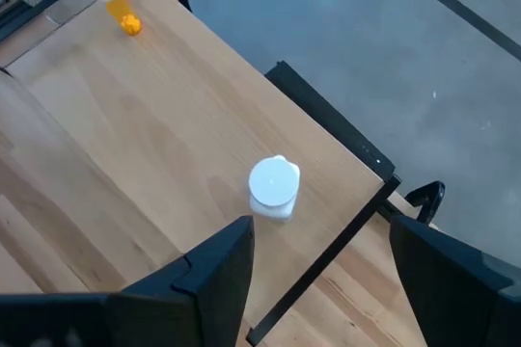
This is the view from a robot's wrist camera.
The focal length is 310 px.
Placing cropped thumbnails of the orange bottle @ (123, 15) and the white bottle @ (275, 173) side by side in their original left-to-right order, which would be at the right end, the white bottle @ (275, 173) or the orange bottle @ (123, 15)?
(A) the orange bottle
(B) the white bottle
(B) the white bottle

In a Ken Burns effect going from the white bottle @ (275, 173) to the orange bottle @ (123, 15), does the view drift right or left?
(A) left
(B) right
(A) left

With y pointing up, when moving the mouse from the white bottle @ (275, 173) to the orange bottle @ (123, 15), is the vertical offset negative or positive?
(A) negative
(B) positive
(B) positive

